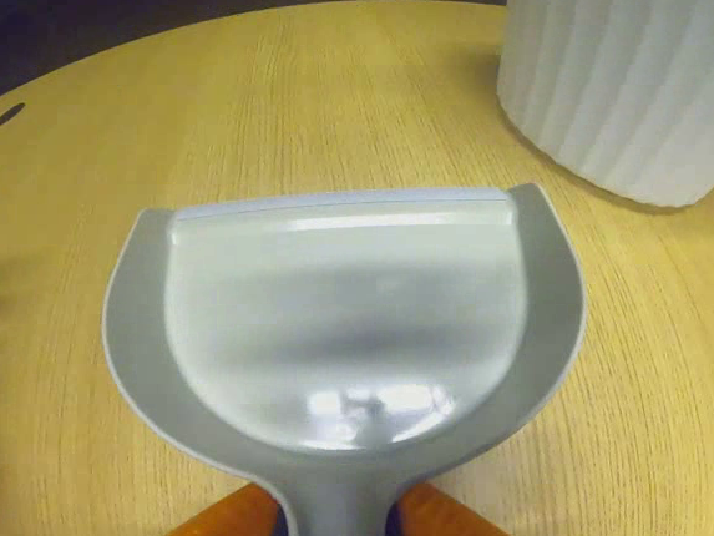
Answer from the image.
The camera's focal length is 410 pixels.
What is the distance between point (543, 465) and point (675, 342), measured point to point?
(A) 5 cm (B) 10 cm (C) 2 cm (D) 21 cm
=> (B)
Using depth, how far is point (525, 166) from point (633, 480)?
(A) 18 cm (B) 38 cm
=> (A)
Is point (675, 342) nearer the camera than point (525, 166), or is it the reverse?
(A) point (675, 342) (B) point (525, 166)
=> (A)
